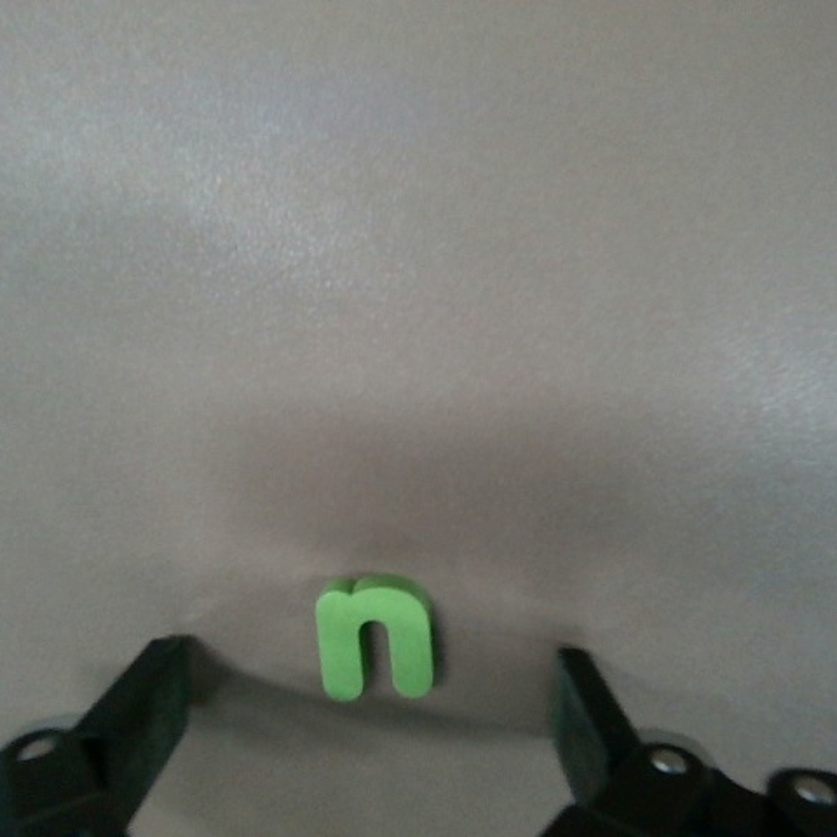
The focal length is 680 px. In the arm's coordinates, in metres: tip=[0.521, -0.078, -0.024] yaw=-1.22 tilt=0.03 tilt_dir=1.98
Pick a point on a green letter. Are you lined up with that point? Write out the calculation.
Green letter: pixel (389, 600)
Where the gripper would land: (369, 681)
Offset right in the picture: about 0.007 m
Offset up in the picture: about 0.028 m
Picture right, in the arm's axes = (cos(yaw), sin(yaw)) = (cos(-1.22), sin(-1.22)) = (0.344, -0.939)
Picture up, in the arm's axes = (-sin(yaw), cos(yaw)) = (0.939, 0.344)
Move = offset right * picture right + offset up * picture up = 0.007 * (0.344, -0.939) + 0.028 * (0.939, 0.344) = (0.029, 0.003) m
New position = tip + move = (0.521, -0.078) + (0.029, 0.003) = (0.550, -0.075) m
Length of the move = sqrt(0.029^2 + 0.003^2) = 0.029 m
Lined up (within 0.02 m)? 0.029 >= 0.02, so no
